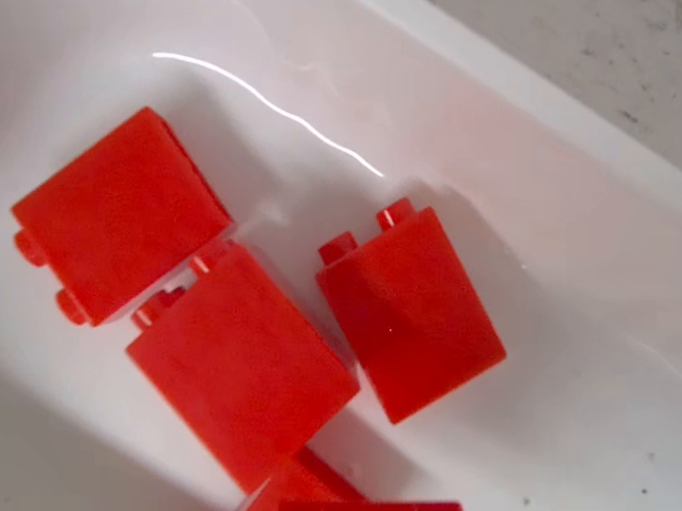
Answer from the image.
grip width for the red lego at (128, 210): 3.9 centimetres
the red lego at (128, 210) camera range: 14.5 centimetres
